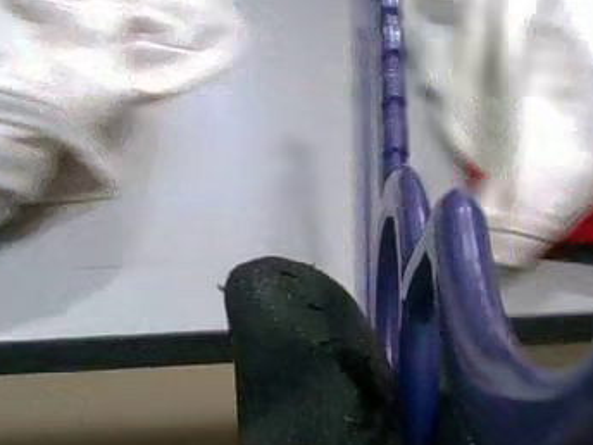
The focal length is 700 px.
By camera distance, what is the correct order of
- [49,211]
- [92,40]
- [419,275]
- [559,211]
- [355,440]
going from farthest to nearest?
[92,40], [49,211], [559,211], [419,275], [355,440]

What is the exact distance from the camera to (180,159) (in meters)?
0.357

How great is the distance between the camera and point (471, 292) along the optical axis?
68 mm

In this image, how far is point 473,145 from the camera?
32.8 centimetres

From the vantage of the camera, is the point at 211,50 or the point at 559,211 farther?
the point at 211,50

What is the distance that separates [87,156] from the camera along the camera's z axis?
1.039 ft

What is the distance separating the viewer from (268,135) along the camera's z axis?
1.245 ft

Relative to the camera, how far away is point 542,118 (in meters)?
0.262

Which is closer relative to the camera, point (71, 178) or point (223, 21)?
point (71, 178)

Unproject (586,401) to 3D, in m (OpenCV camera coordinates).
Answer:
(0.026, 0.016, 0.059)

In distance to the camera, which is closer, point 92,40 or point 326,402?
point 326,402

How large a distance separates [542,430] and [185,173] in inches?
11.68

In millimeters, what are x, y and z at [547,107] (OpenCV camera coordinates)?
(96, -44, 264)

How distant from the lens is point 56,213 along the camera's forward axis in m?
0.316

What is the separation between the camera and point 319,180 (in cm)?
33.9

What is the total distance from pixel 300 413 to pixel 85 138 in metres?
0.268

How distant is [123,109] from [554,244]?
0.251 meters

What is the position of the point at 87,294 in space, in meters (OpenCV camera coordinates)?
(-0.080, 0.028, 0.269)

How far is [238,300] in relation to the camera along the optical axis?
0.086 metres

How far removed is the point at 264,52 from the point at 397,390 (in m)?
0.428

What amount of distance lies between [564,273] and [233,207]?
146 mm

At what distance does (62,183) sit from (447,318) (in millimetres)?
284

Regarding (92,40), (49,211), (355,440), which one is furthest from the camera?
(92,40)
